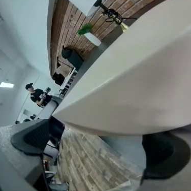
* **direct distance the surface at column 81, row 38–the surface at column 60, row 82:** 210 centimetres
* **measured depth of the surface at column 75, row 60:** 122 centimetres
* **farther item, the surface at column 60, row 82 vs the surface at column 56, row 21:** the surface at column 60, row 82
